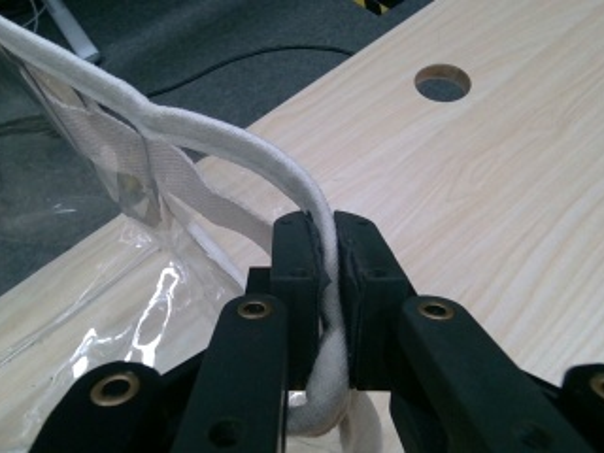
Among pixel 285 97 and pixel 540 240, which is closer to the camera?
pixel 540 240

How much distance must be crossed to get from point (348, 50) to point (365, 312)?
140.1cm

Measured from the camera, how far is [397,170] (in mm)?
337

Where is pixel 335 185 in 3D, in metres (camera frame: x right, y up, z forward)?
(0.026, 0.033, 0.334)

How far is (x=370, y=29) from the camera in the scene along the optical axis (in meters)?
1.385

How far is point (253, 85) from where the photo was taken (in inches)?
51.41

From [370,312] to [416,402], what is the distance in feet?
0.059

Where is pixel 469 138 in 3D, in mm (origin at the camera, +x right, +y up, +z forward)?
(139, 73, 346)

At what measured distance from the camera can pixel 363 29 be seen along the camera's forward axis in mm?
1389

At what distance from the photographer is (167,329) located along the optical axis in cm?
28.5

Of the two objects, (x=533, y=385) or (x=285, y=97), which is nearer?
(x=533, y=385)

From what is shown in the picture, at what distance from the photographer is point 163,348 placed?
0.916 feet

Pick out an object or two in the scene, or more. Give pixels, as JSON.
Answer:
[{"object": "clear plastic bag", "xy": [170, 121]}]

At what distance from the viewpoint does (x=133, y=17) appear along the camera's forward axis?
1.552m

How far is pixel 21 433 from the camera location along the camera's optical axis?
0.849 ft

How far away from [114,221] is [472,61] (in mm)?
356

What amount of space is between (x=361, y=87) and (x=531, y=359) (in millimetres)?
263

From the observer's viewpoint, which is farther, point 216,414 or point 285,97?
point 285,97
